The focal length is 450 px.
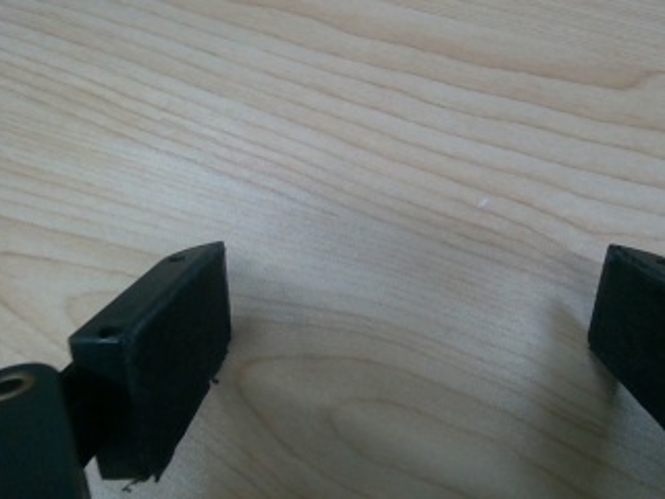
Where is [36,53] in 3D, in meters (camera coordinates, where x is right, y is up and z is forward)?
(-0.097, 0.065, 0.156)

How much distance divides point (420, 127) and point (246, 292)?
67 mm

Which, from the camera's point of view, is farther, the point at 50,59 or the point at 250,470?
the point at 50,59

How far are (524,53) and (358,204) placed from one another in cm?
7.8

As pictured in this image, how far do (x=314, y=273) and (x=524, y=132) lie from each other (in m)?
0.073

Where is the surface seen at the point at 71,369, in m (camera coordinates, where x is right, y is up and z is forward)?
(-0.035, -0.016, 0.063)

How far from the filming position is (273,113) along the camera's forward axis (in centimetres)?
13.6

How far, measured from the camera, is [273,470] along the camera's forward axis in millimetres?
91

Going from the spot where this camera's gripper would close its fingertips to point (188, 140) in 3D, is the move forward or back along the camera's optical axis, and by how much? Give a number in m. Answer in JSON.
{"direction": "forward", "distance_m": 0.022}

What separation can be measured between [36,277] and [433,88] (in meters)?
0.119

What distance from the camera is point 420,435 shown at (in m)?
0.092

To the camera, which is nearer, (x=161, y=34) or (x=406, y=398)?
(x=406, y=398)

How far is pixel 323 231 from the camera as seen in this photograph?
0.116m

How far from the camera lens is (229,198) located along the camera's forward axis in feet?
0.402

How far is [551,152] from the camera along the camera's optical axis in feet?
0.400

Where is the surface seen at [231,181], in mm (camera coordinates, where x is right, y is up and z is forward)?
(-27, 18, 125)

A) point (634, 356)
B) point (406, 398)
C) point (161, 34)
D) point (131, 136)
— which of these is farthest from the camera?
point (161, 34)

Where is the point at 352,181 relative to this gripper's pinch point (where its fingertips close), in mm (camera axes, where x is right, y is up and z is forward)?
(-12, 25, 11)

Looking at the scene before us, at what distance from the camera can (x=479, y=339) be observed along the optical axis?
100 millimetres

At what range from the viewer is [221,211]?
0.121 m

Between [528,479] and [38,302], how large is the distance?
0.383 feet

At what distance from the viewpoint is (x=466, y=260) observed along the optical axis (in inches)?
4.29

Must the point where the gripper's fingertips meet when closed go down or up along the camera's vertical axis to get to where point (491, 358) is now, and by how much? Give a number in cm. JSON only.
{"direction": "down", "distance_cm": 1.8}

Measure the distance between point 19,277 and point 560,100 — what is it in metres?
0.154

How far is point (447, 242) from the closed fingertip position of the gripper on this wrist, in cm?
1.5

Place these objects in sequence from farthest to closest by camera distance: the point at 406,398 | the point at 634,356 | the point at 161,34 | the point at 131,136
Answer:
the point at 161,34
the point at 131,136
the point at 406,398
the point at 634,356

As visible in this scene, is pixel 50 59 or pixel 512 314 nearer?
pixel 512 314
